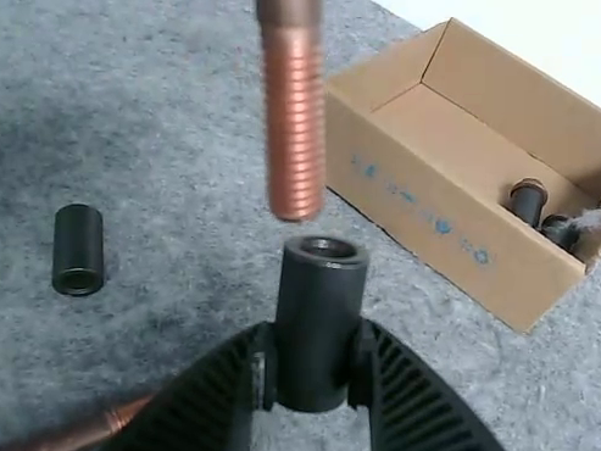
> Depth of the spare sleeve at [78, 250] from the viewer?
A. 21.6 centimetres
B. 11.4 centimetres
A. 21.6 centimetres
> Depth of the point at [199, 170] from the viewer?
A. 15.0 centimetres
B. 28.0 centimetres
B. 28.0 centimetres
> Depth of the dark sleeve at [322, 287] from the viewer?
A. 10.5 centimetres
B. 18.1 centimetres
A. 10.5 centimetres
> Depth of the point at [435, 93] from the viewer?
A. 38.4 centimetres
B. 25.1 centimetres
A. 38.4 centimetres
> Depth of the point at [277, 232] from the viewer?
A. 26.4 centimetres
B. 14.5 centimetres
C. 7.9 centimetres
A. 26.4 centimetres
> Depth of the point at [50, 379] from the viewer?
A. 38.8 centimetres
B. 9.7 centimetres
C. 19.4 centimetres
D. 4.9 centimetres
C. 19.4 centimetres
